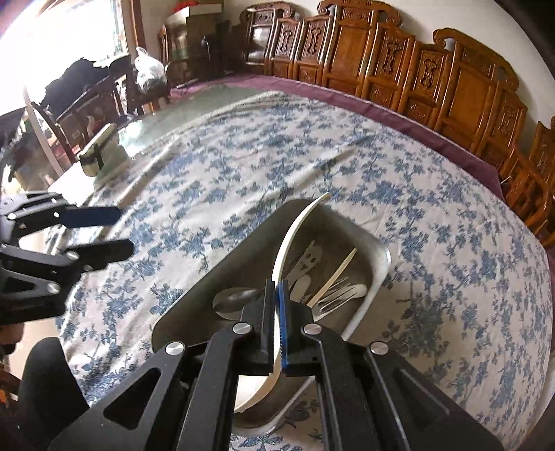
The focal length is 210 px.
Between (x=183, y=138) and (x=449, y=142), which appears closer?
(x=183, y=138)

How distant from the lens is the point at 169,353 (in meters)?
0.062

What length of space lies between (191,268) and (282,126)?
0.366 meters

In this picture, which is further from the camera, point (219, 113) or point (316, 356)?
point (219, 113)

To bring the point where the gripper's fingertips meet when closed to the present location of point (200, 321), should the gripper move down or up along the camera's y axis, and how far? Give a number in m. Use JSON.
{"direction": "down", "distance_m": 0.046}

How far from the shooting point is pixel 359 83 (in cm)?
90.9

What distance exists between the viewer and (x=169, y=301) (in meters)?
0.208

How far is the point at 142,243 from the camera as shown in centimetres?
25.4

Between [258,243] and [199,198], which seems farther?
[199,198]

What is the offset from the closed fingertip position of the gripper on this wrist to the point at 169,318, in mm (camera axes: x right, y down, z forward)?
(-89, 33, 22)

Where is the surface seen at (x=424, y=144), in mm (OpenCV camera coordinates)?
(601, -363, 655)

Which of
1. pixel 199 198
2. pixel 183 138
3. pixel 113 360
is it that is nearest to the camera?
pixel 113 360

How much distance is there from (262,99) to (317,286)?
0.576 m

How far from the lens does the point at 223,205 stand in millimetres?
291

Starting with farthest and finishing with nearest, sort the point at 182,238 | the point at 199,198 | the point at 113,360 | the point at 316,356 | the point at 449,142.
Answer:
the point at 449,142
the point at 199,198
the point at 182,238
the point at 113,360
the point at 316,356

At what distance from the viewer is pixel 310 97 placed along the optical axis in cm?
87.2

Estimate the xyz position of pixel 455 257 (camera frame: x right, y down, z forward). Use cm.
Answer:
(26.6, 3.5, 23.3)

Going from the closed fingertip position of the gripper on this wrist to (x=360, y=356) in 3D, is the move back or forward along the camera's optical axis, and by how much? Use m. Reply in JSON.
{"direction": "back", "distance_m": 0.060}

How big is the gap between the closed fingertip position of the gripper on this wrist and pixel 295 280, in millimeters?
84

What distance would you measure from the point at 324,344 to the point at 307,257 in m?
0.158

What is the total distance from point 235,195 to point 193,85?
1346 mm

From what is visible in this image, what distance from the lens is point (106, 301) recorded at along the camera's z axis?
199mm

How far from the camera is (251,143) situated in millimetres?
393

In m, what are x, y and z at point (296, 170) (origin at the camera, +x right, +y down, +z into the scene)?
(0.032, -0.103, 0.336)

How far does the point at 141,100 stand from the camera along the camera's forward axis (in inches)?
45.26

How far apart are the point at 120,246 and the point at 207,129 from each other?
41.8 centimetres

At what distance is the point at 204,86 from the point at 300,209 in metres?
1.347
